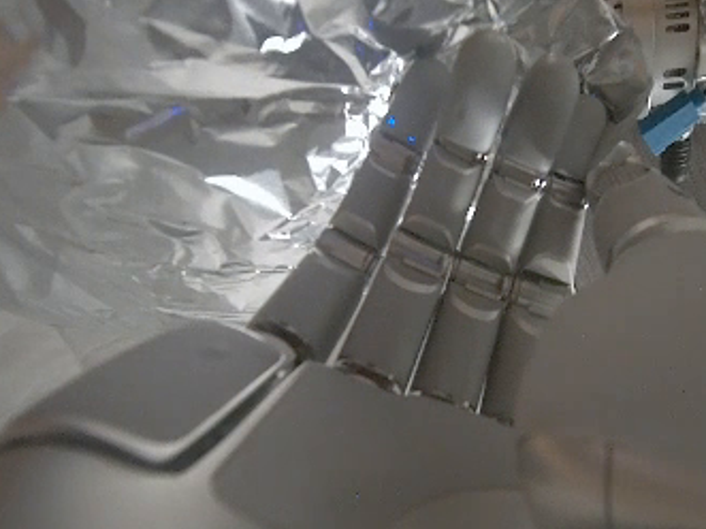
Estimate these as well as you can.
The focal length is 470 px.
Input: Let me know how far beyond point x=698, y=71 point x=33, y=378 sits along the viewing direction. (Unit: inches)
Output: 14.2
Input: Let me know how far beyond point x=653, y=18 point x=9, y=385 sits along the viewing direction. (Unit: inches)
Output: 13.5
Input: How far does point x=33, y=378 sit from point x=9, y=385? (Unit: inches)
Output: 0.6
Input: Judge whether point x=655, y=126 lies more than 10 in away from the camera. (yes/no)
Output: no
